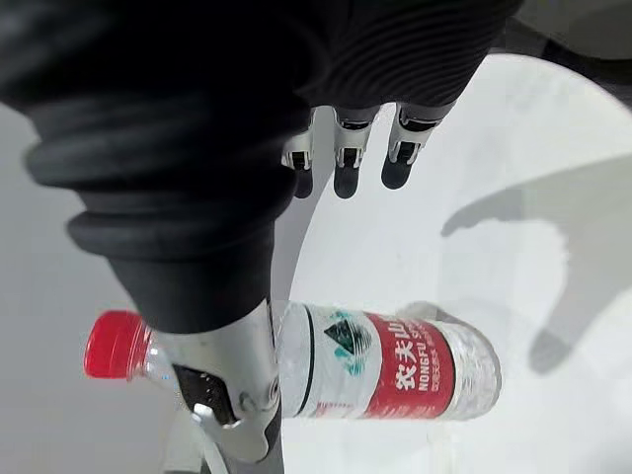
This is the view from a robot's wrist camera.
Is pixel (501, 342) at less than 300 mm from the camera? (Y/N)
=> Y
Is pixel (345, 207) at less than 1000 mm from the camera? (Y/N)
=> Y
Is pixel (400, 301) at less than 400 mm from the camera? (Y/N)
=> Y
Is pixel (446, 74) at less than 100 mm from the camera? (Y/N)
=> Y
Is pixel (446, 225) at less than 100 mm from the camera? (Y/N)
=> N
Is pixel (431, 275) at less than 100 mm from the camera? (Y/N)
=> N
